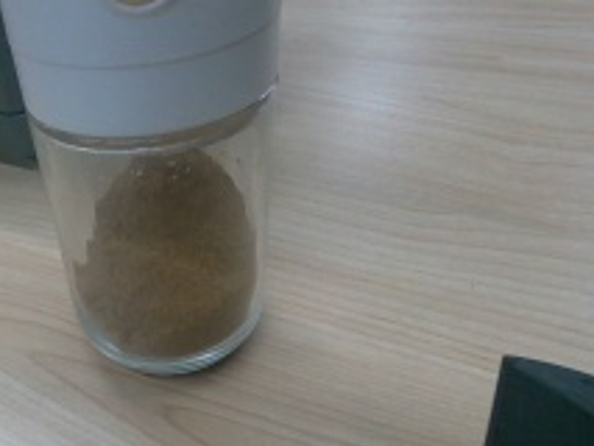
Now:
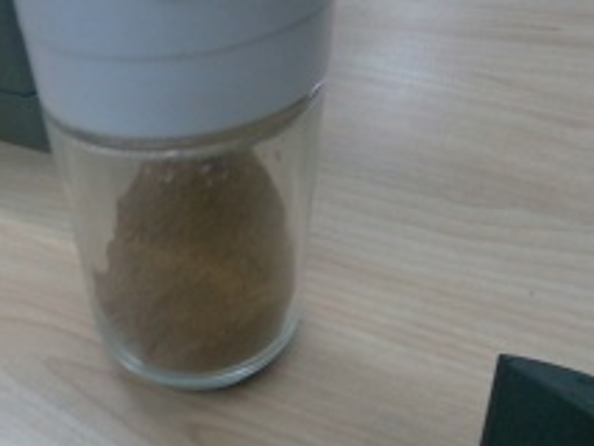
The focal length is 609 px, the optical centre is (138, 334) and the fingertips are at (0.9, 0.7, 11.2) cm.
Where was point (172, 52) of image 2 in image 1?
[140, 61]
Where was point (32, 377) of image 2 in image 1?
[17, 368]
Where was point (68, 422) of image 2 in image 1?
[51, 407]
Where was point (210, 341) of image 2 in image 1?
[180, 327]
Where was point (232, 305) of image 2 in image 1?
[200, 294]
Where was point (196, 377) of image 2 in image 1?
[168, 361]
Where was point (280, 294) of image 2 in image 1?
[243, 283]
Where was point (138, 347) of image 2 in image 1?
[115, 334]
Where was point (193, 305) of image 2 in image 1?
[165, 294]
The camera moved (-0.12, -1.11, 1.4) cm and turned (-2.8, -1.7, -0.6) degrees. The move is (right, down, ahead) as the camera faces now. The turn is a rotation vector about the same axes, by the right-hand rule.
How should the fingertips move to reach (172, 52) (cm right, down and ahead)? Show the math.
In image 1: (140, 61)
Lens distortion: small
Without the rotation = (140, 61) rotated by (2.8, 1.7, 0.6) degrees = (161, 24)
Parallax in y = 24 − 52 = -28 px
Pixels from centre = 24 − 334 = -310 px
Depth = (focal length × move down − pixels from centre × move ahead) ÷ parallax = (609 × (-1.11) − (-310) × 1.4) ÷ (-28) = (-675.99 − (-434)) ÷ (-28) = -241.99 ÷ (-28) = 8.6 cm
Right of the camera = (x − centre x) × depth ÷ focal length = (172 − 138) × 8.6 ÷ 609 = 0.5 cm
Down from the camera = (y − centre y) × depth ÷ focal length = (52 − 334) × 8.6 ÷ 609 = -4.0 cm
From the fingertips = (right, down, depth) − fingertips = (0.5, -4.0, 8.6) − (0.9, 0.7, 11.2) = (-0.4, -4.7, -2.6) cm
Between the fingers? no
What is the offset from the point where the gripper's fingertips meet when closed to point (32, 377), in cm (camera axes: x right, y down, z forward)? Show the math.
In image 1: (17, 368)
Lens distortion: small
Without the rotation = (17, 368) rotated by (2.8, 1.7, 0.6) degrees = (36, 337)
Parallax in y = 337 − 377 = -40 px
Pixels from centre = 337 − 334 = 3 px
Depth = (focal length × move down − pixels from centre × move ahead) ÷ parallax = (609 × (-1.11) − 3 × 1.4) ÷ (-40) = (-675.99 − 4.2) ÷ (-40) = -680.19 ÷ (-40) = 17.0 cm
Right of the camera = (x − centre x) × depth ÷ focal length = (32 − 138) × 17.0 ÷ 609 = -3.0 cm
Down from the camera = (y − centre y) × depth ÷ focal length = (377 − 334) × 17.0 ÷ 609 = 1.2 cm
From the fingertips = (right, down, depth) − fingertips = (-3.0, 1.2, 17.0) − (0.9, 0.7, 11.2) = (-3.9, 0.5, 5.8) cm
Between the fingers? no
